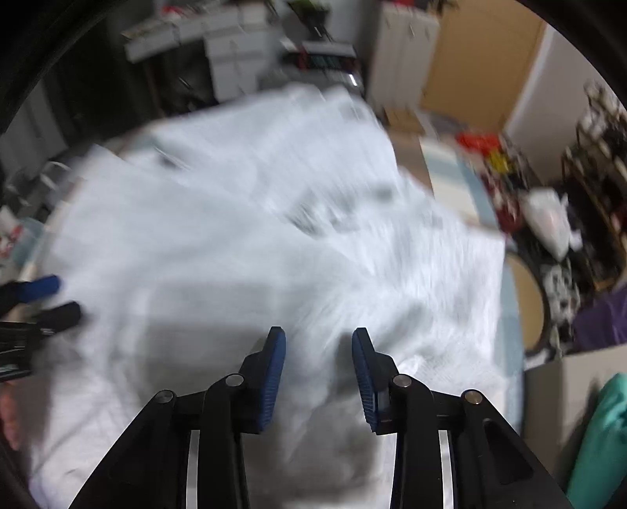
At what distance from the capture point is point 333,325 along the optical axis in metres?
0.12

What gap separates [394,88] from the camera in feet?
2.94

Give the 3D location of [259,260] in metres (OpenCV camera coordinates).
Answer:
(-0.038, -0.006, 0.145)

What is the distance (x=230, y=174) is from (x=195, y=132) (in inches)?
4.44

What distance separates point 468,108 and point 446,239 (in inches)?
73.19

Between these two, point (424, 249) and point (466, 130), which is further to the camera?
point (466, 130)

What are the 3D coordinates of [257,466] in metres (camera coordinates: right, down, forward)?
(-0.033, 0.101, 0.091)

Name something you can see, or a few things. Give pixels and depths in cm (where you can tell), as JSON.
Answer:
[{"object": "teal cloth", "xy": [604, 431]}, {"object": "sweatshirt", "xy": [235, 243], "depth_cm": 15.0}]

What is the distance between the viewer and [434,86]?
117.1 cm

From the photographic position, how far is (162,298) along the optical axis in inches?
5.01

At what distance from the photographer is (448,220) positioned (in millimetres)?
193

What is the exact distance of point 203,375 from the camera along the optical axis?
110 millimetres

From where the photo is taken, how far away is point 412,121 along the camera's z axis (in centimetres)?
89.1

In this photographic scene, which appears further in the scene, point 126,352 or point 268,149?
point 268,149

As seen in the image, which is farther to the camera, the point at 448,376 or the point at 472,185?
the point at 472,185

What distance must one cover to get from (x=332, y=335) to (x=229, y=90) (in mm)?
1453

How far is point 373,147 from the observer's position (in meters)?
0.21

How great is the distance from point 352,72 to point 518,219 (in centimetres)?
88.9
